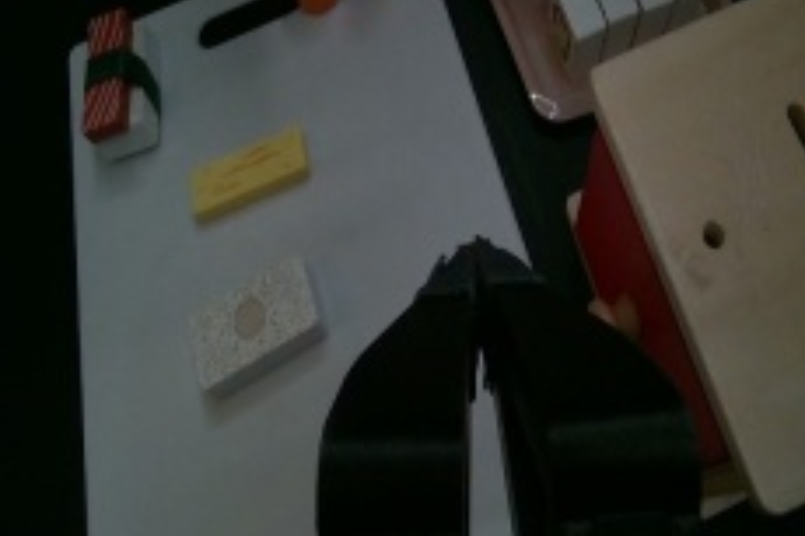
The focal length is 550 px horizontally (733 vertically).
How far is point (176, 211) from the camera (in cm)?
36.0
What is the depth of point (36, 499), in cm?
30.2
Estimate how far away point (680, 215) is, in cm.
21.7
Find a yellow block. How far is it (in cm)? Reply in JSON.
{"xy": [257, 169], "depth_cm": 35.1}
